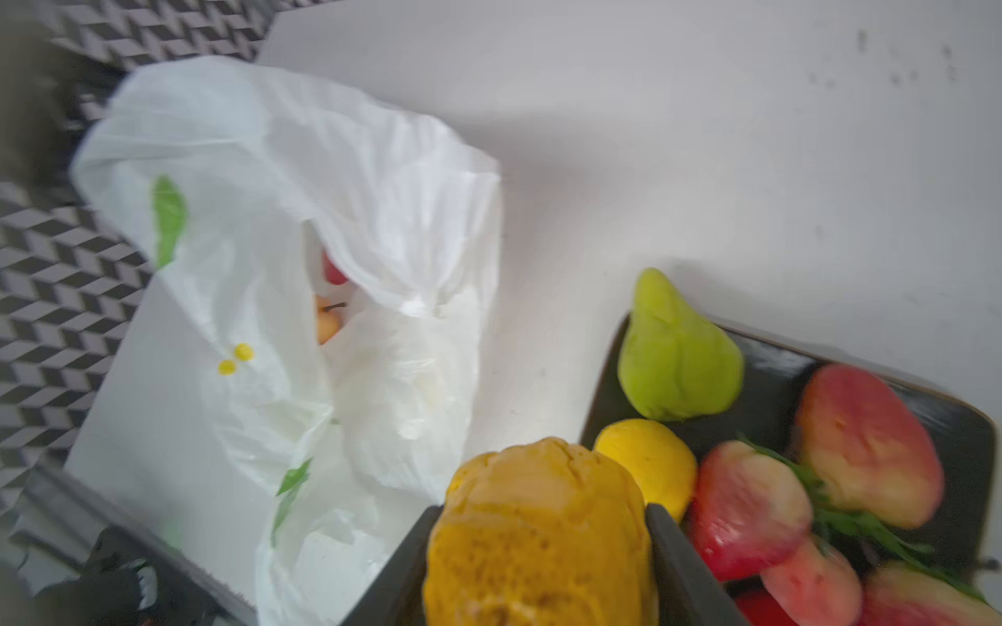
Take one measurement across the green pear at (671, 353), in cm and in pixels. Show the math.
Physical size: about 5.9 cm
Edges: (628, 399), (705, 318)
Size in the image = sqrt((705 - 628)^2 + (399 - 318)^2) = 112 px
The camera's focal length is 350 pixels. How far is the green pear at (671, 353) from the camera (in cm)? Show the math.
Distance = focal length * physical size / size in the image = 350 * 5.9 / 112 = 18.4 cm
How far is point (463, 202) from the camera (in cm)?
17.3
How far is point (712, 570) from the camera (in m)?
0.172
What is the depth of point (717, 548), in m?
0.169
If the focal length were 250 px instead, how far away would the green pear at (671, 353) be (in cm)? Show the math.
Distance = focal length * physical size / size in the image = 250 * 5.9 / 112 = 13.2 cm
